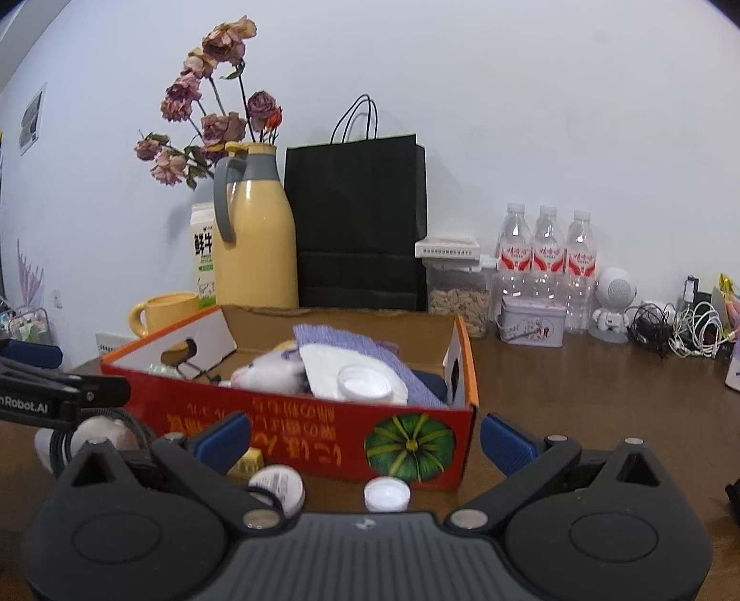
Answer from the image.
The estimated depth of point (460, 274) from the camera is 52.9 cm.
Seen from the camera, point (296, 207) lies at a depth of 62.4 cm.
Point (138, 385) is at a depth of 24.6 cm.
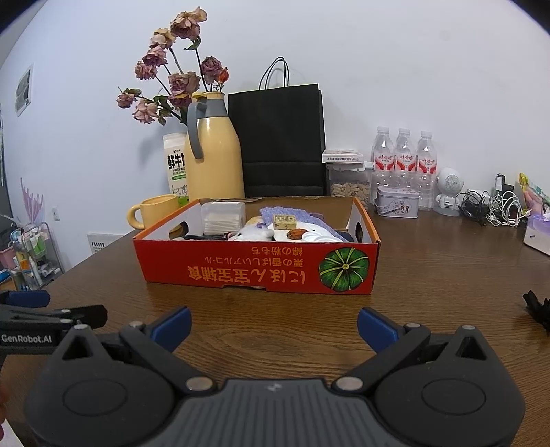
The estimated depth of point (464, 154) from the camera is 56.0 cm.
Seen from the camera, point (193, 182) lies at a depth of 54.9 cm.
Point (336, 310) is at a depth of 27.6 cm.
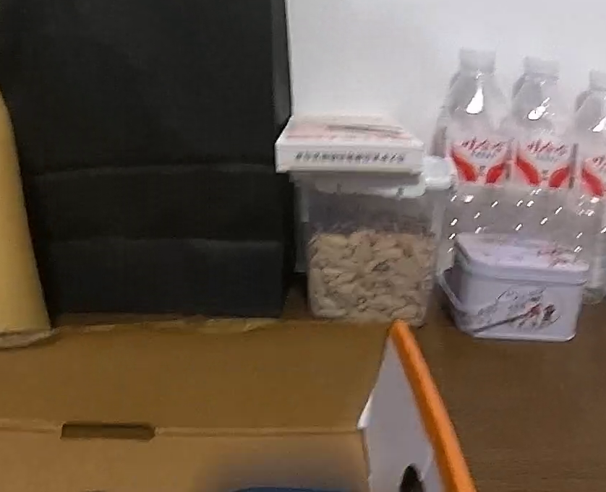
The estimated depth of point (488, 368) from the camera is 35.9 cm.
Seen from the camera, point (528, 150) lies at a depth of 44.2 cm.
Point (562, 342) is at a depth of 39.9 cm.
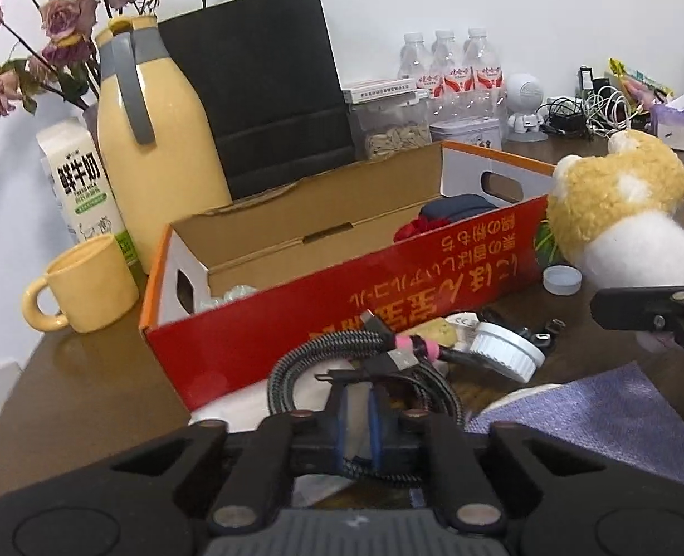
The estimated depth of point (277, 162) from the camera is 57.9 cm.
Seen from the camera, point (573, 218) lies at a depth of 17.9 cm.
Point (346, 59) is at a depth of 64.1 cm.
